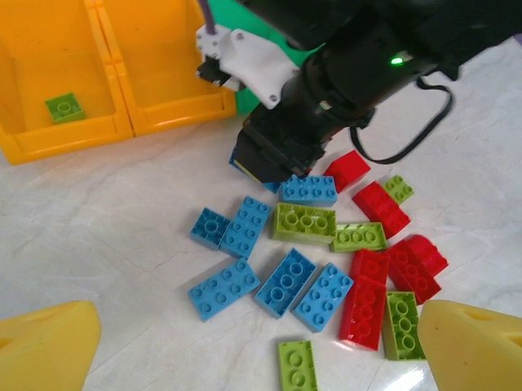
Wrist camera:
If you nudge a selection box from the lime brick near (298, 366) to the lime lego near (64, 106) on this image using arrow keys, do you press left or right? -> Left.
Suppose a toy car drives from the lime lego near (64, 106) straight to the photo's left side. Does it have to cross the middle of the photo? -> No.
